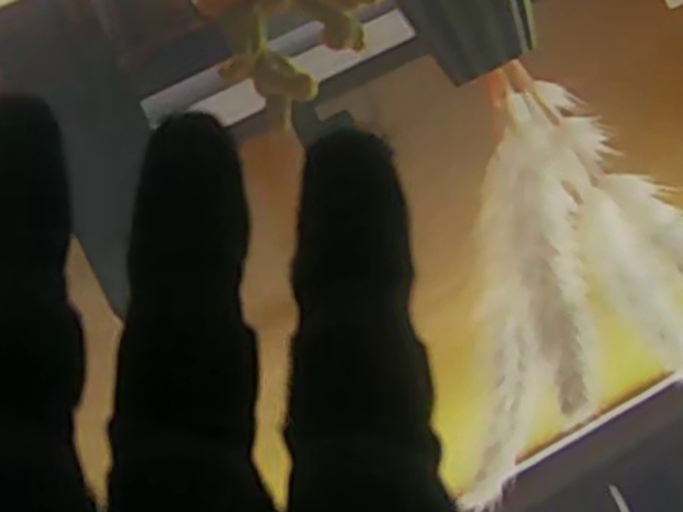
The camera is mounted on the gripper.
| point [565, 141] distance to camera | 72.8 cm |
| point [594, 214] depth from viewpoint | 74.3 cm |
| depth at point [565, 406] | 76.4 cm |
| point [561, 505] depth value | 76.2 cm |
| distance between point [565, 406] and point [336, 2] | 39.6 cm |
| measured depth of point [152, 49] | 59.5 cm |
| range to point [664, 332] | 77.3 cm |
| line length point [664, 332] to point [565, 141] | 18.8 cm |
